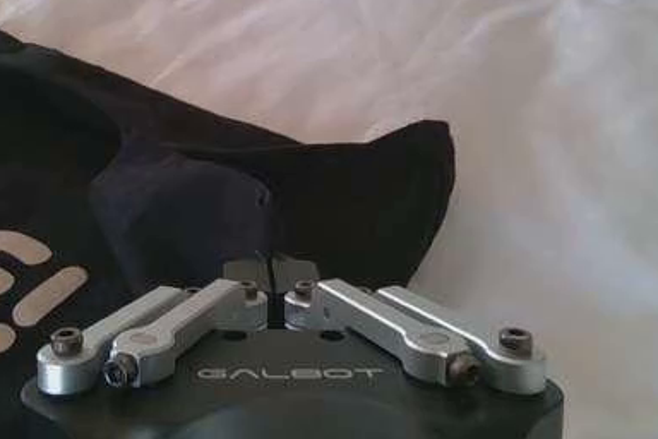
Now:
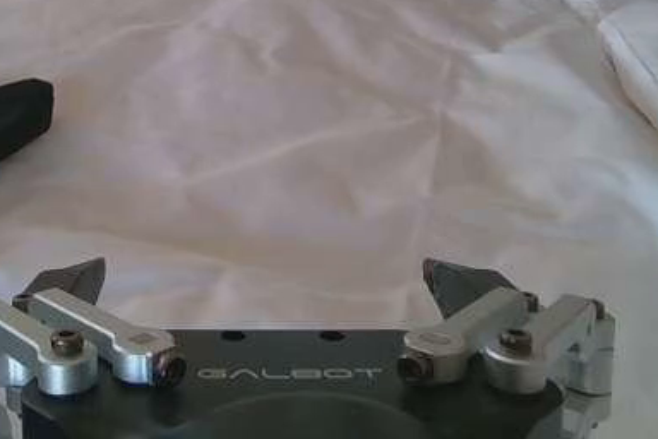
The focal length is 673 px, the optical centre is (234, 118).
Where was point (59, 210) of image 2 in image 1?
hidden
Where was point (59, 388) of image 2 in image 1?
moved
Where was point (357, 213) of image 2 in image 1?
out of view
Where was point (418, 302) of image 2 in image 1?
out of view
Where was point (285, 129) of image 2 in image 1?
out of view
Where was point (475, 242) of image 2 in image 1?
out of view
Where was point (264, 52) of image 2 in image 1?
out of view
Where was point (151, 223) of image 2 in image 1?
out of view
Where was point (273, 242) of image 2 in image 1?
out of view
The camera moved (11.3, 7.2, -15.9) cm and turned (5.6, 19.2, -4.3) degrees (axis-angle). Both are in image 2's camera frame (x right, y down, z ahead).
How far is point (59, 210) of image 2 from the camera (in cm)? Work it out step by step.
Same point in image 1: hidden, so can't triangulate
Depth: about 40.4 cm
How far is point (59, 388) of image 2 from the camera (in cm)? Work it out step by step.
Same point in image 1: it moved, so can't triangulate
Depth: about 12.8 cm
